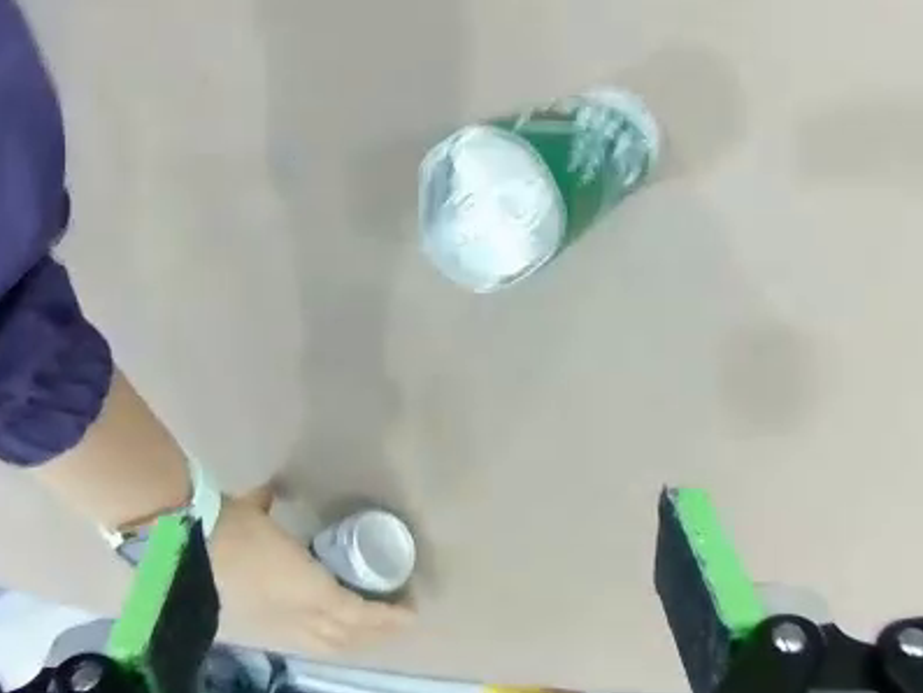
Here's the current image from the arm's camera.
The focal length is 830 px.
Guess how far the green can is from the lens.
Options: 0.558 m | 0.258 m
0.258 m
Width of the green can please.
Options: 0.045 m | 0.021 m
0.045 m
